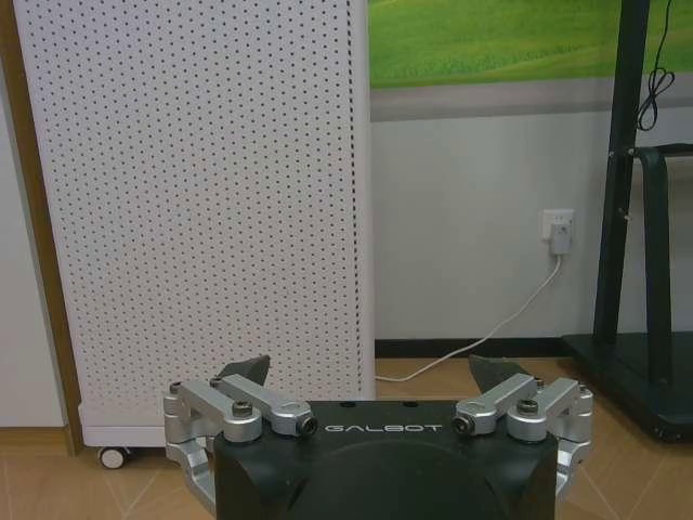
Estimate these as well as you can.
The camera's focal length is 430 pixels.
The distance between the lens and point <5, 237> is 764 mm.
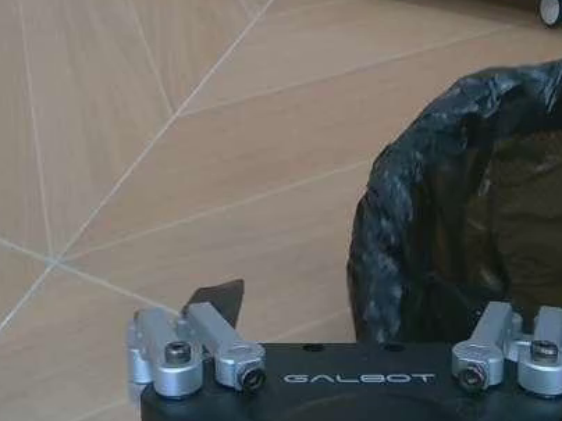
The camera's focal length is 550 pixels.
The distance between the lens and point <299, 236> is 502 mm.
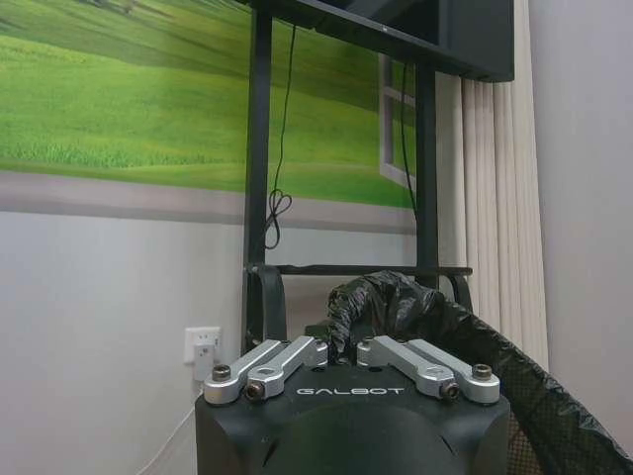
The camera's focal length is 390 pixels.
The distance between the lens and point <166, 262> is 919 mm.
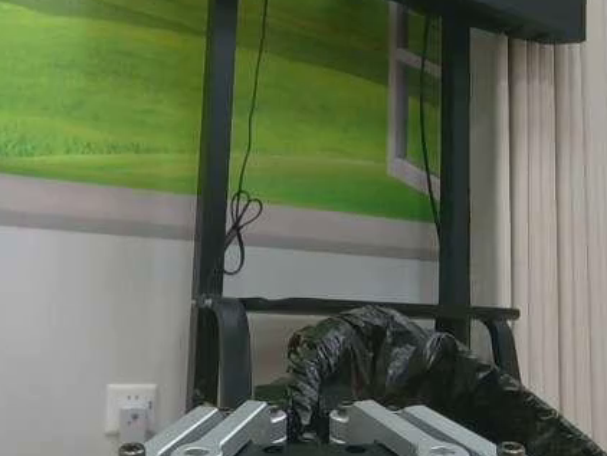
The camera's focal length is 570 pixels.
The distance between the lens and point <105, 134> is 977 mm.
